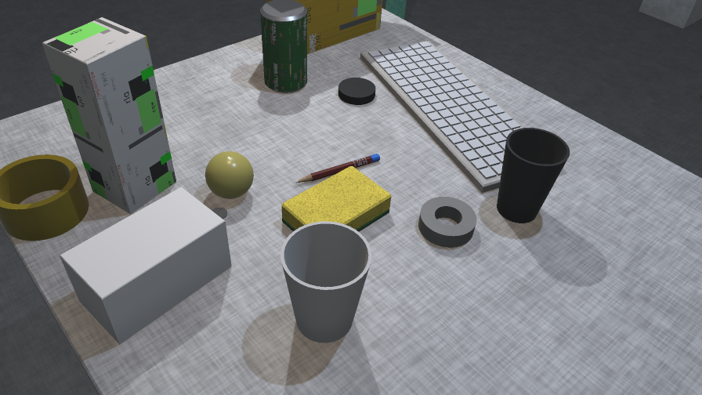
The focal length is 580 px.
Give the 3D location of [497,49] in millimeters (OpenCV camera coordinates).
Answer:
(688, -695, 2728)

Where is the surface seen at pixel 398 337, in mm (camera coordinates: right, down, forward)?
(47, 137, 569)

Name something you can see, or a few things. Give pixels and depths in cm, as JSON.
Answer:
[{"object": "pencil", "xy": [339, 168], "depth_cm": 74.1}, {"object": "sponge", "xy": [338, 202], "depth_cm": 66.3}, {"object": "cap", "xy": [356, 91], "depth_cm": 86.8}]

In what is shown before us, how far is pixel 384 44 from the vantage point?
1.008 m

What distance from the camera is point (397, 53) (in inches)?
37.43

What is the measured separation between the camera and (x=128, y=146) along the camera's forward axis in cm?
62.7

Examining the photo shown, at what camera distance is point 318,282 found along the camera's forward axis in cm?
58.4

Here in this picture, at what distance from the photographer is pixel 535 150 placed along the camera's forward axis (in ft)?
2.246

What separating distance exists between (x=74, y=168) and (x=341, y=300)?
0.363m

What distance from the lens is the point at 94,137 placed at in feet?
2.023

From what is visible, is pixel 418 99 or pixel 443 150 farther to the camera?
pixel 418 99

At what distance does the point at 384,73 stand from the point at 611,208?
39.1cm

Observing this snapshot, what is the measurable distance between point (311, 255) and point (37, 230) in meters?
0.311

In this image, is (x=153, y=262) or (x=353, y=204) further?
(x=353, y=204)

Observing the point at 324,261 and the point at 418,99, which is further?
the point at 418,99

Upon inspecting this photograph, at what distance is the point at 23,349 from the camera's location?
1.452 meters

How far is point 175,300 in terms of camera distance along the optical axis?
0.579 metres

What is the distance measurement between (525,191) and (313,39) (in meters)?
0.474
